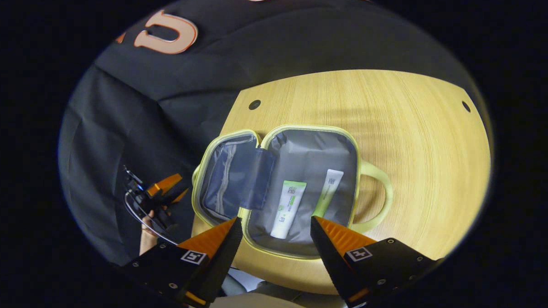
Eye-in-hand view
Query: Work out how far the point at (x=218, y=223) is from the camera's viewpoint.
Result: Roughly 31.6 centimeters from the viewpoint.
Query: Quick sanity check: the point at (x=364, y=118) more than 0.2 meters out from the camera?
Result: Yes.
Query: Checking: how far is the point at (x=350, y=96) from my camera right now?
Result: About 34.6 centimeters from the camera.
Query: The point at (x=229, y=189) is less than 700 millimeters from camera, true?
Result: Yes.
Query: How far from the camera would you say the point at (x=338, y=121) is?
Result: 34.0 centimeters, roughly.
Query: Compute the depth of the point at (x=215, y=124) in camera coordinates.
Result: That's 73.8 centimeters.
